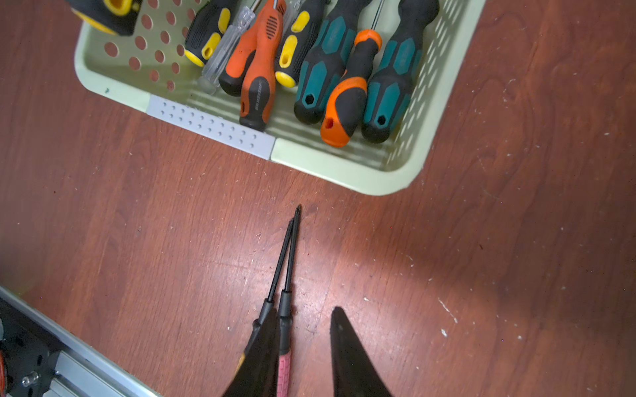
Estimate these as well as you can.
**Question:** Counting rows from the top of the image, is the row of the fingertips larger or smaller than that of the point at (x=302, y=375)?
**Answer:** Smaller

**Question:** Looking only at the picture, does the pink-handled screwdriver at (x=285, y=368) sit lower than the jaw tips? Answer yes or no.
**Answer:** Yes

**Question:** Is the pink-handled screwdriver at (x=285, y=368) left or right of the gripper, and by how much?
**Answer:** 0.8 inches to the left

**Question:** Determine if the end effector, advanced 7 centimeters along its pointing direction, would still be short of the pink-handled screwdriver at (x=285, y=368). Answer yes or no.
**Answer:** No

